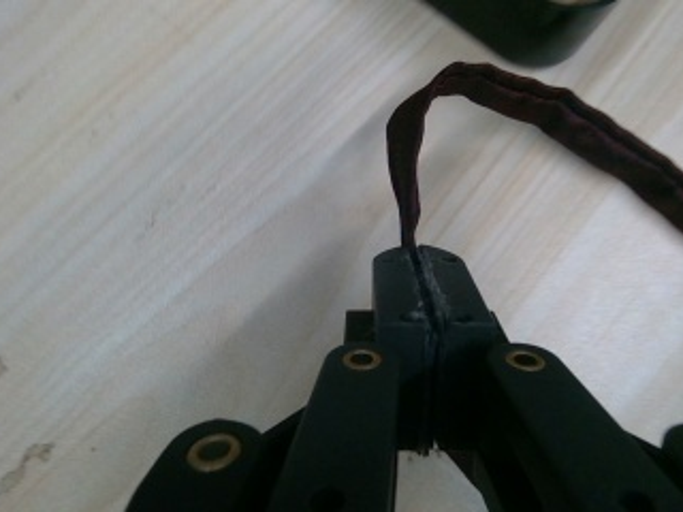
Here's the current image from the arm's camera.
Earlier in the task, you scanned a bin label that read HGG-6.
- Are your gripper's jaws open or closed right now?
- Closed, pinching something.
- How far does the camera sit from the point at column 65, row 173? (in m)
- about 0.142 m
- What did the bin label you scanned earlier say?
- The bin label I scanned read HGG-6.
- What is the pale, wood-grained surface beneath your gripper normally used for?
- It is normally used as a surface to put things on or work on.
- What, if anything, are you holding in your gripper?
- I am holding the end of a dark reddish-brown strip of fabric-like material.
